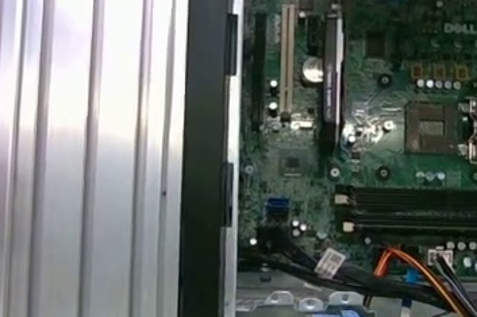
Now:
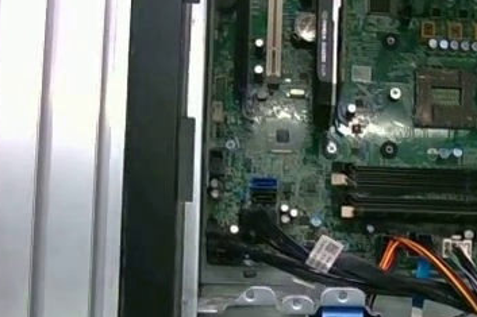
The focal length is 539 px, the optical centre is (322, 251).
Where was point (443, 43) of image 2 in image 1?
[429, 83]
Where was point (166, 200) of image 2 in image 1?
[213, 226]
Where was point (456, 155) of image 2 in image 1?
[440, 178]
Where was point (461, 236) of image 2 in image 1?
[444, 247]
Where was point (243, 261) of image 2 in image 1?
[261, 268]
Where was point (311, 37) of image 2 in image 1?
[317, 78]
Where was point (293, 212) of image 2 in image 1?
[303, 227]
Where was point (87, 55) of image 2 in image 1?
[125, 92]
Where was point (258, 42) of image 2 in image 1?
[273, 83]
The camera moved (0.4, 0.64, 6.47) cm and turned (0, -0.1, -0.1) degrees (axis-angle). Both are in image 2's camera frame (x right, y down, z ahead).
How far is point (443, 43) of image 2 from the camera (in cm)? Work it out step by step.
Match in image 1: (429, 83)
Lens distortion: small
Without the rotation = (429, 83) rotated by (0, 0.1, 0.1) degrees = (430, 83)
Shift in y = 83 - 43 = 40 px
Pixels from centre = 83 - 251 = -168 px
Depth = (focal length * move down - pixels from centre * move ahead) / shift = (539 * 0.64 - (-168) * 6.47) / 40 = (344.96 - (-1086.96)) / 40 = 1431.92 / 40 = 35.8 cm
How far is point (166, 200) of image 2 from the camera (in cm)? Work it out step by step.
Match in image 1: (213, 226)
Lens distortion: small
Without the rotation = (213, 226) rotated by (0, 0.1, 0.1) degrees = (214, 226)
Shift in x = 214 - 166 = 48 px
Pixels from centre = 214 - 322 = -108 px
Depth = (focal length * move right - pixels from centre * move ahead) / shift = (539 * 0.4 - (-108) * 6.47) / 48 = (215.6 - (-698.76)) / 48 = 914.36 / 48 = 19.0 cm
